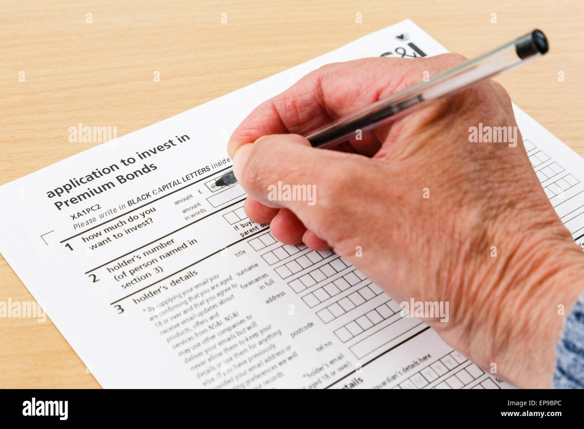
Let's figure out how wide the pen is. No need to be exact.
8 millimetres

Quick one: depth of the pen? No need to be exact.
326 millimetres

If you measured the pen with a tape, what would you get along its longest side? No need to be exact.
132 millimetres

